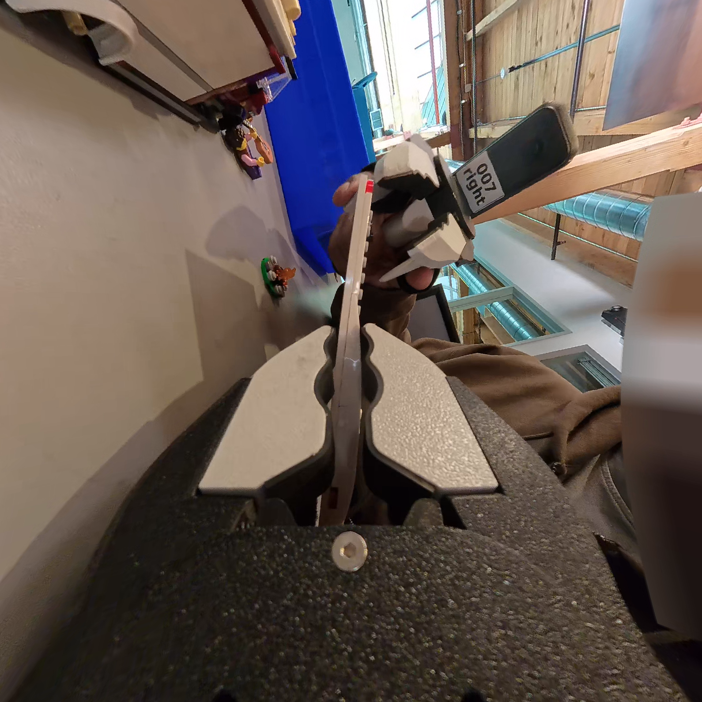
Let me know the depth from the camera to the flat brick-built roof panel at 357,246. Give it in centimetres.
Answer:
12.9
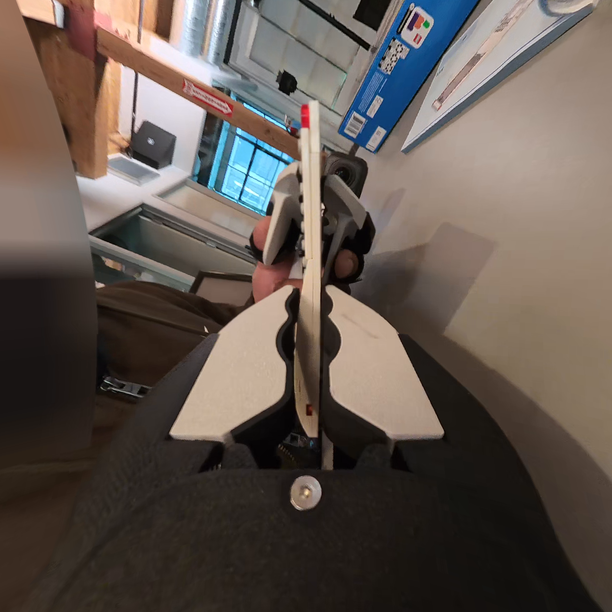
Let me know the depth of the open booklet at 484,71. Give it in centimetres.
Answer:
22.2
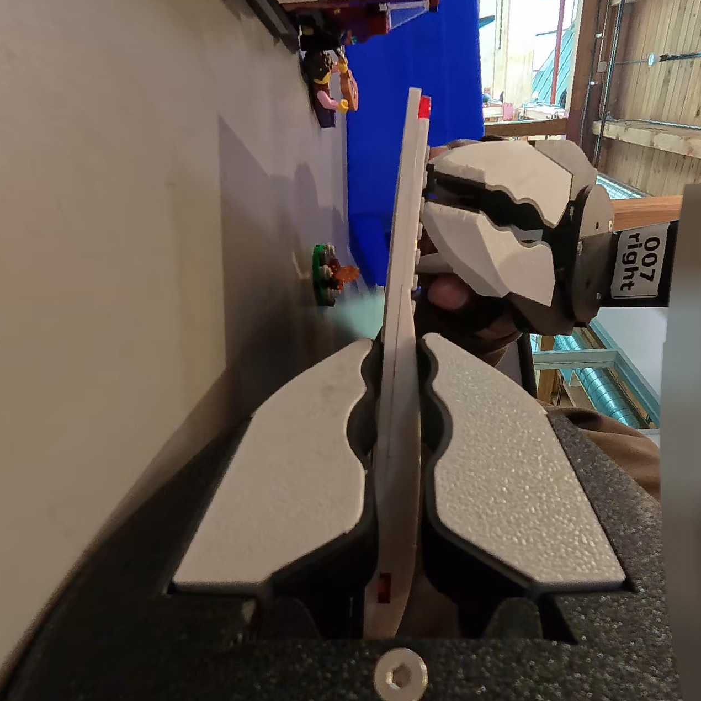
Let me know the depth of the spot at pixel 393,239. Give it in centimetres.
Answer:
12.7
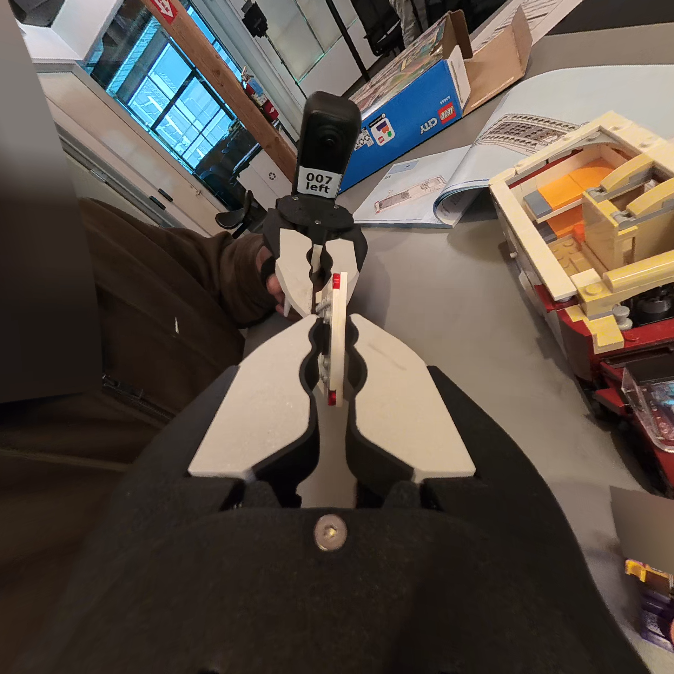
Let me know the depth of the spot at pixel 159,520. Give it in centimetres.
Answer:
5.5
